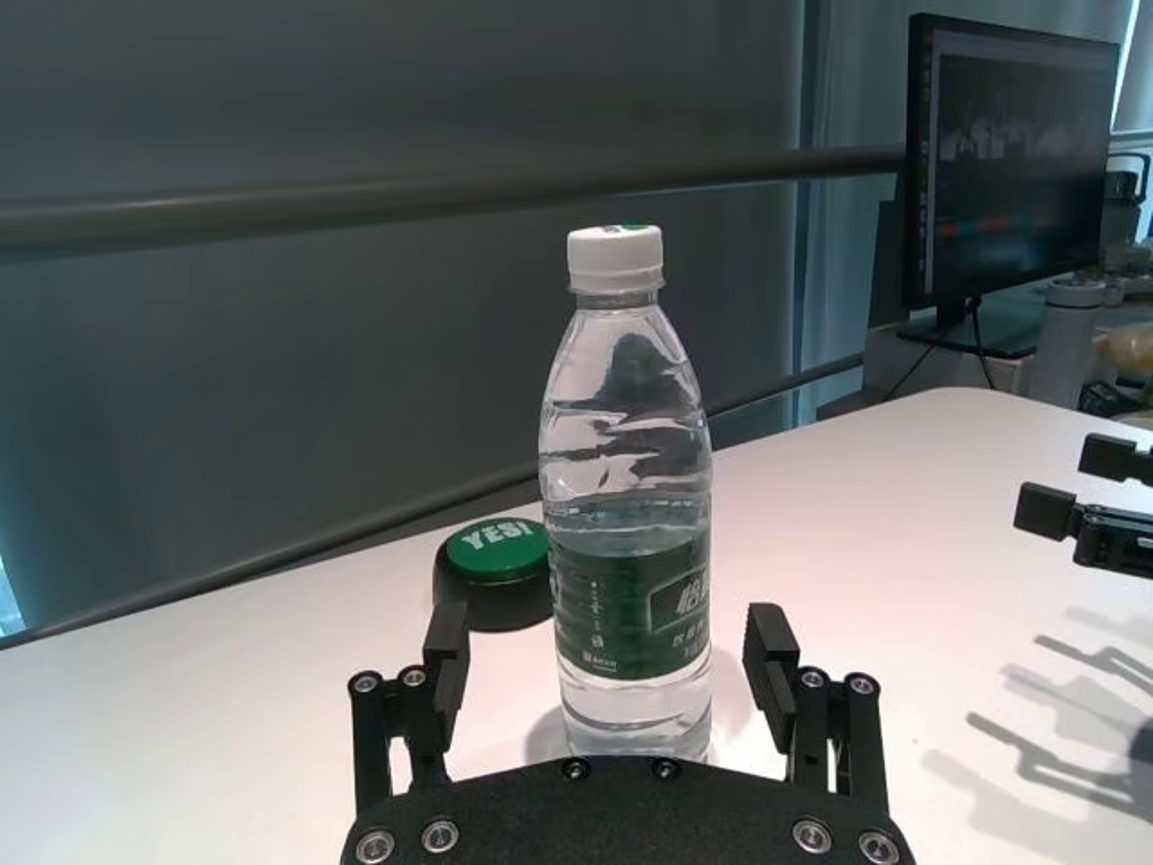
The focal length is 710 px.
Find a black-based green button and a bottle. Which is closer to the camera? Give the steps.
Black-based green button: pixel (494, 563), depth ~ 40.8 cm
Bottle: pixel (626, 458), depth ~ 23.4 cm
Comparison: 23.4 < 40.8
Closer: bottle
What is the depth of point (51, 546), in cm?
81.4
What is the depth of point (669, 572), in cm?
24.9
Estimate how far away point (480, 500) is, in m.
0.905
